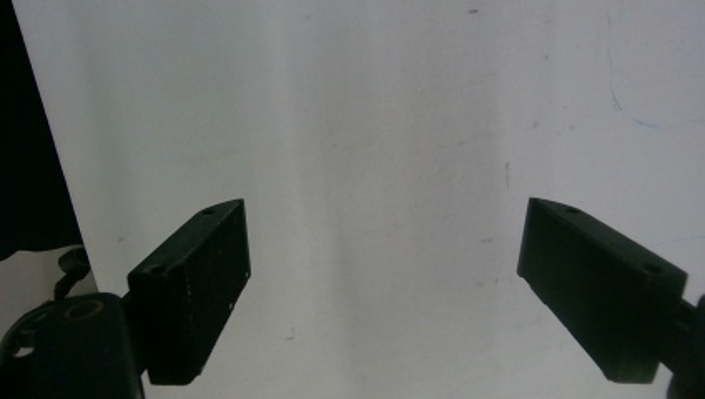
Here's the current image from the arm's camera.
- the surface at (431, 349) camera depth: 22.2 centimetres
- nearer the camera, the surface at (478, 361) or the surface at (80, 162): the surface at (80, 162)
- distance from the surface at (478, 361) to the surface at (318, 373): 10.0 centimetres
